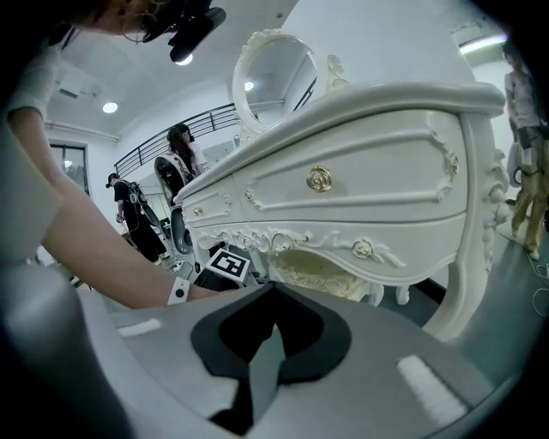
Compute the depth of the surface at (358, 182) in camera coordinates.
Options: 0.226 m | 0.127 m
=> 0.127 m
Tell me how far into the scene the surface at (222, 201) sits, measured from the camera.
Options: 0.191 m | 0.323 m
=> 0.323 m
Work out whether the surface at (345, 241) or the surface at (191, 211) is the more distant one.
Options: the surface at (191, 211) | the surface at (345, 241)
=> the surface at (191, 211)
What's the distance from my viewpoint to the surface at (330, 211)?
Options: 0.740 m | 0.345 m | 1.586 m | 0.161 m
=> 0.161 m
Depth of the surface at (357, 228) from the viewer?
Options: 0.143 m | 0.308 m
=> 0.143 m
